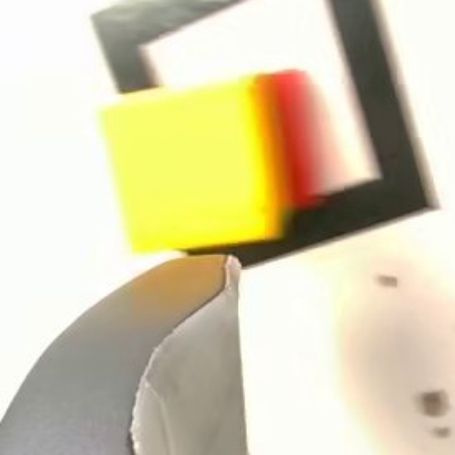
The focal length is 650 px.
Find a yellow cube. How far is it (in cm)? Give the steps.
Pixel: (196, 153)
Opposite edges: (184, 90), (206, 245)
Size in pixels = √((206 - 184)² + (245 - 90)²) = 157 px
Real size ≈ 3.9 cm
Depth = focal length × real size / size in pixels = 650 × 3.9 / 157 = 16.1 cm
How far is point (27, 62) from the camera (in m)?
0.238
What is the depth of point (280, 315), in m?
0.260
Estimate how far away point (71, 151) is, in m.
0.248
